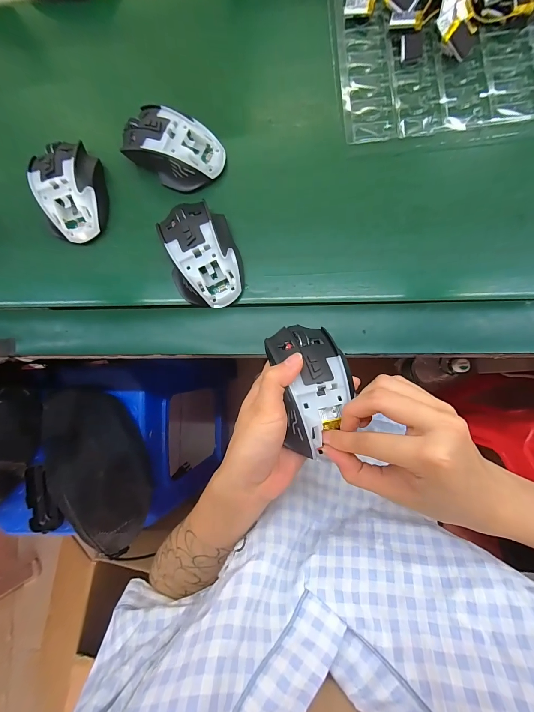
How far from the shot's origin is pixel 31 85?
21.15 inches

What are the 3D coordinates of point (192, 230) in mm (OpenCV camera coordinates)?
(-73, -123, 292)

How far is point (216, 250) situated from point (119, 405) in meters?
0.361

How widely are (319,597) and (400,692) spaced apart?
64mm

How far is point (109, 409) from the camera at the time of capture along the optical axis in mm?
508

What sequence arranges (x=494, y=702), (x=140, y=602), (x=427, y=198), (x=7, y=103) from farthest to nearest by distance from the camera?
(x=7, y=103), (x=427, y=198), (x=140, y=602), (x=494, y=702)

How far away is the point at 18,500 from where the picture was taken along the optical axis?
53.0 cm

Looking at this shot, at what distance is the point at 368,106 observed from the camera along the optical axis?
32.3 cm

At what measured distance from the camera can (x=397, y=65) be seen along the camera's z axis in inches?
12.92

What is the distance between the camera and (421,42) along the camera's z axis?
0.317m

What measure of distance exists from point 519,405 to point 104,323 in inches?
37.28

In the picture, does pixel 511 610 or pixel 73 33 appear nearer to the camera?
pixel 511 610

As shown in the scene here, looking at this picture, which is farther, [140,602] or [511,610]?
[140,602]

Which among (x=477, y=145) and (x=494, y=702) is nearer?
(x=494, y=702)

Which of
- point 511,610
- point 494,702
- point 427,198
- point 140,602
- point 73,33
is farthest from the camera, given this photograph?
point 73,33

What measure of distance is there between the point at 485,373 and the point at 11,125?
1215 mm

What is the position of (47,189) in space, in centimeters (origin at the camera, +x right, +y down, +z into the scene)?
(-23.3, -17.6, 31.6)

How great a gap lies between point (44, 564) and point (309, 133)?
167.3 cm

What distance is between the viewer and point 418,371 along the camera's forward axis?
84.6 centimetres

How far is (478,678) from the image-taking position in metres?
0.178

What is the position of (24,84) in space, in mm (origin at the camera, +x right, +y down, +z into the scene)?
(-435, -486, 532)

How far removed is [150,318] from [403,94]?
0.364 m

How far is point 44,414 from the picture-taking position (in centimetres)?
50.0
